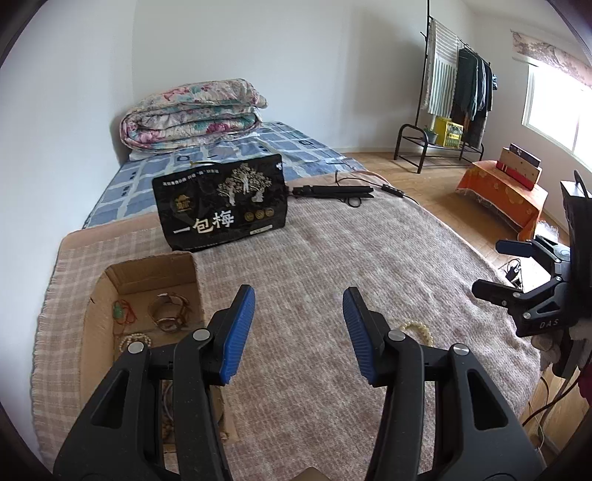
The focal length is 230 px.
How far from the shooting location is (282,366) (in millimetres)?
241

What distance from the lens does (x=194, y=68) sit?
1.076m

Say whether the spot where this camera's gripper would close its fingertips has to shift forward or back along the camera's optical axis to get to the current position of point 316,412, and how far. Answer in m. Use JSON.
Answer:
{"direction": "forward", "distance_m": 0.065}

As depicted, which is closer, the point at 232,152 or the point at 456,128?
the point at 232,152

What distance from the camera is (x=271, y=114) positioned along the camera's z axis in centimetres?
150.6

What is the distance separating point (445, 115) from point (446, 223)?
131.5 cm

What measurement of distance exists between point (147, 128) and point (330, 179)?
871 millimetres

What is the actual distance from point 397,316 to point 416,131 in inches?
82.82

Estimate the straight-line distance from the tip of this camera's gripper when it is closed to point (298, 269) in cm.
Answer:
24.3

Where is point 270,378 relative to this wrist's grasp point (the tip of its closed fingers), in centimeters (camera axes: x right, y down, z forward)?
(-3.1, 13.5, 9.6)

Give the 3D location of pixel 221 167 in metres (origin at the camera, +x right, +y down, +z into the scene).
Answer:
(-0.126, -0.110, 0.355)

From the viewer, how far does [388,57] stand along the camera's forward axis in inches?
58.64

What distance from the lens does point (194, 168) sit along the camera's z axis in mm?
336

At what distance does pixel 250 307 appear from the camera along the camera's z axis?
108 mm

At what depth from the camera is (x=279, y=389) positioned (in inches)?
8.53

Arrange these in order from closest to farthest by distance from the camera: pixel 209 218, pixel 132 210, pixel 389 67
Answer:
pixel 209 218
pixel 132 210
pixel 389 67

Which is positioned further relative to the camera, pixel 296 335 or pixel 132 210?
pixel 132 210

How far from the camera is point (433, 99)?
1.470 metres

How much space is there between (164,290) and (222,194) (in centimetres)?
19.0

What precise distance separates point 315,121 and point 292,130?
1.716 feet

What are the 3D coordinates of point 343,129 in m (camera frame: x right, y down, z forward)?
(0.408, -0.908, 1.818)

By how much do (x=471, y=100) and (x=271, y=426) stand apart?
8.386ft

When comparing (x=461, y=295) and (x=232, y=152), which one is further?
(x=232, y=152)

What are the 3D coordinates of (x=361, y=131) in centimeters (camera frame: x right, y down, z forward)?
(59.0, -93.8, 189.6)

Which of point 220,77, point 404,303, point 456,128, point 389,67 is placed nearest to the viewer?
point 404,303

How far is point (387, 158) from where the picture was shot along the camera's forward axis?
1950 millimetres

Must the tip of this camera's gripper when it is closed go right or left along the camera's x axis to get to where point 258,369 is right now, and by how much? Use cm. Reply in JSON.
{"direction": "left", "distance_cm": 4.6}
